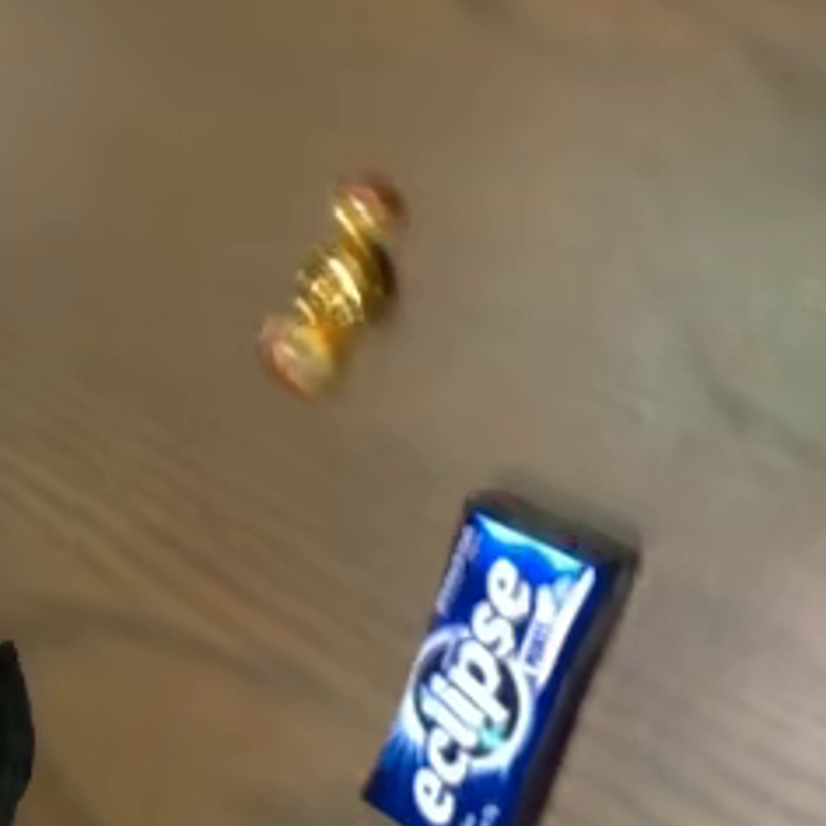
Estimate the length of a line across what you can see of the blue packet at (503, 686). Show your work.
Real span ≈ 3.7 cm
Edge pixels: (418, 656), (577, 713)
Apparent span = √((577 - 418)² + (713 - 656)²) = 169 px
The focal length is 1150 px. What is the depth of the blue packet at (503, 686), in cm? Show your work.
Distance from the camera = focal length · real span / apparent span = 1150 · 3.7 / 169 = 25.2 cm
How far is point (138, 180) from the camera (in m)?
0.327
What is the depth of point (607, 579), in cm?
25.1
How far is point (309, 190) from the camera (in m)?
0.307
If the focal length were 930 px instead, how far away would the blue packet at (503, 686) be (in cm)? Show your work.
Distance from the camera = focal length · real span / apparent span = 930 · 3.7 / 169 = 20.4 cm
